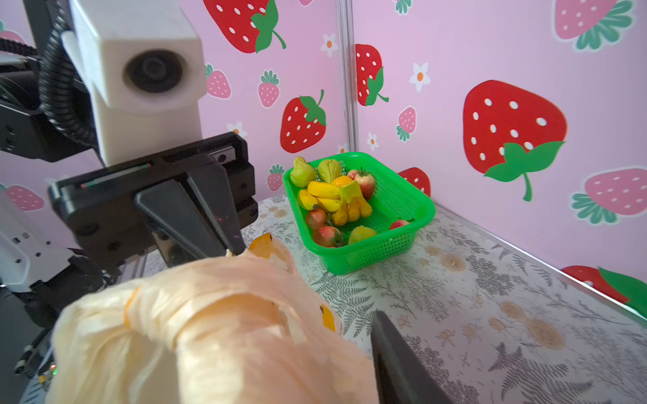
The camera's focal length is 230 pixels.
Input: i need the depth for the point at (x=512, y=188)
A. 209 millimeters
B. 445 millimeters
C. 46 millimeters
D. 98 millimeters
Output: B.
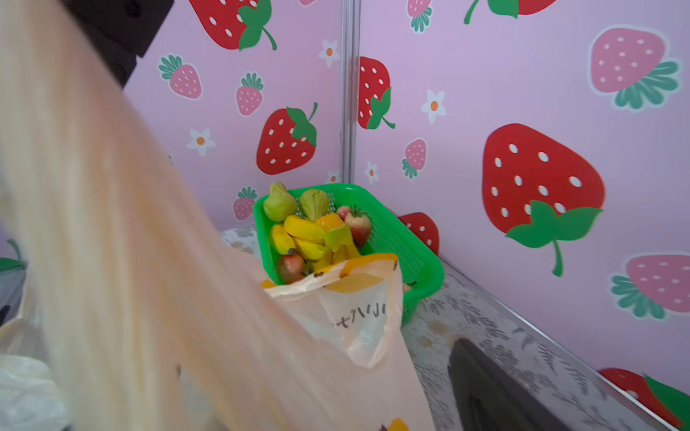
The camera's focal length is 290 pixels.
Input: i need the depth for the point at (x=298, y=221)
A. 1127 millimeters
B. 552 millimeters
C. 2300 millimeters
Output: B.
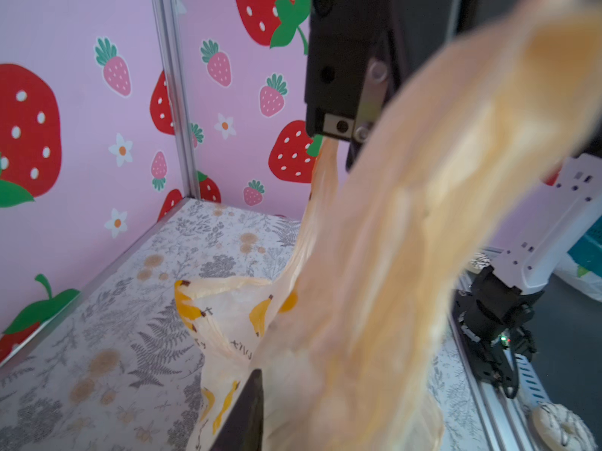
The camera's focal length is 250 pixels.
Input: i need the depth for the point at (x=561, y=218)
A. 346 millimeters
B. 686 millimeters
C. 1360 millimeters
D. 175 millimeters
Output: A.
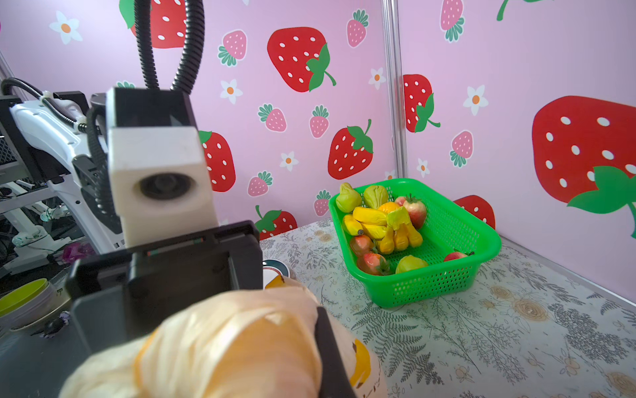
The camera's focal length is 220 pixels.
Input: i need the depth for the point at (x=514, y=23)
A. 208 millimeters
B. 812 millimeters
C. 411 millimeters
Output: C.
